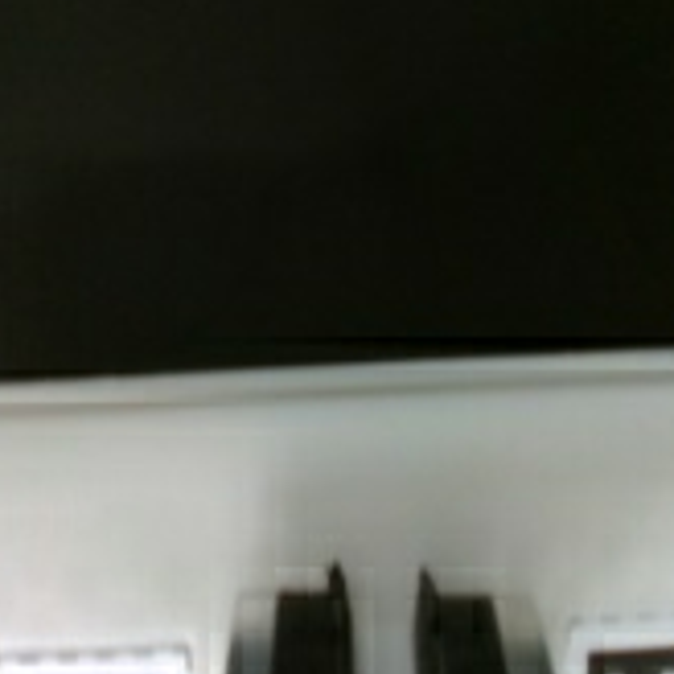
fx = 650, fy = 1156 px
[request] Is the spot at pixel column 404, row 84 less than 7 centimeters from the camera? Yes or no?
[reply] No.
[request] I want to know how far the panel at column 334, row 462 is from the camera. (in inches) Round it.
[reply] 4 inches.
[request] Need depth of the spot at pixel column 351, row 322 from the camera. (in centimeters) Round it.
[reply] 10 centimeters.
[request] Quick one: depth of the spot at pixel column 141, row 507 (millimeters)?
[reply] 109 millimeters.
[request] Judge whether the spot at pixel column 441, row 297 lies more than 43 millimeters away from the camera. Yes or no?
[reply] Yes.
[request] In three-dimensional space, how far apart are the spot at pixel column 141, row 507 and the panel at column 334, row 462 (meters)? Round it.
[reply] 0.03 meters.
